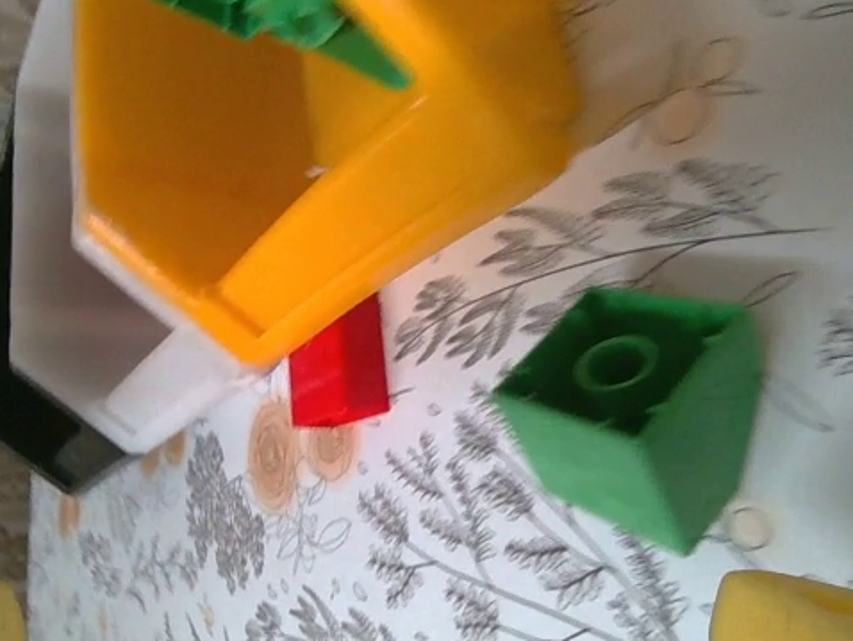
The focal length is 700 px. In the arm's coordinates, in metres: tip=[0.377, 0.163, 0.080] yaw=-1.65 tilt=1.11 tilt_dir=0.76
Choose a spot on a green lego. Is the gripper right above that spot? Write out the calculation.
Green lego: at (641, 413)
Where the gripper would land: (664, 569)
Error right in the picture ~ 0.016 m (measured in the arm's xy plane; from this camera angle, the point appears left of the landing spot)
Error up in the picture ~ 0.026 m
Picture right, in the arm's axes = (cos(yaw), sin(yaw)) = (cos(-1.65), sin(-1.65)) = (-0.079, -0.997)
Picture up, in the arm's axes = (-sin(yaw), cos(yaw)) = (0.997, -0.079)
Move = error right * picture right + error up * picture up = 0.016 * (-0.079, -0.997) + 0.026 * (0.997, -0.079) = (0.025, -0.018) m
Target = tip + move = (0.377, 0.163) + (0.025, -0.018) = (0.402, 0.145) m
Length of the move = sqrt(0.025**2 + (-0.018)**2) = 0.031 m
Lined up (within 0.02 m)? 0.031 >= 0.02, so no
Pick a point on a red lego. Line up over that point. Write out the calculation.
Red lego: at (339, 363)
Where the gripper would land: (664, 569)
Error right in the picture ~ -0.083 m
Error up in the picture ~ 0.051 m
Picture right, in the arm's axes = (cos(yaw), sin(yaw)) = (cos(-1.65), sin(-1.65)) = (-0.079, -0.997)
Picture up, in the arm's axes = (-sin(yaw), cos(yaw)) = (0.997, -0.079)
Move = error right * picture right + error up * picture up = -0.083 * (-0.079, -0.997) + 0.051 * (0.997, -0.079) = (0.057, 0.079) m
Target = tip + move = (0.377, 0.163) + (0.057, 0.079) = (0.434, 0.242) m
Length of the move = sqrt(0.057**2 + 0.079**2) = 0.097 m
Lined up before the move (within 0.02 m)? 0.097 >= 0.02, so no
